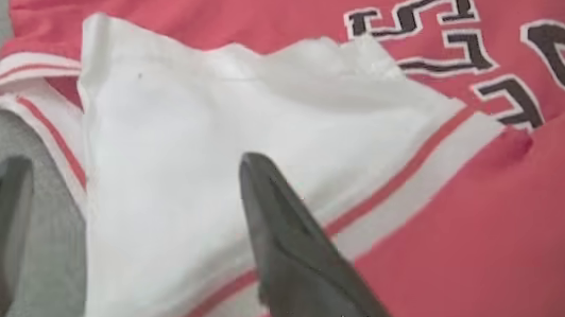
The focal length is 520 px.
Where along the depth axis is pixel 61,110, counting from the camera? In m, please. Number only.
0.173
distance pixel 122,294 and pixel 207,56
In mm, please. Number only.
101
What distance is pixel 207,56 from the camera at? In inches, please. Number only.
7.7
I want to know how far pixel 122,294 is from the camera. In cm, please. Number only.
12.9
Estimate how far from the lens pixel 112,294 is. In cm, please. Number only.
12.9
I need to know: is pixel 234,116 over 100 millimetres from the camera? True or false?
True.
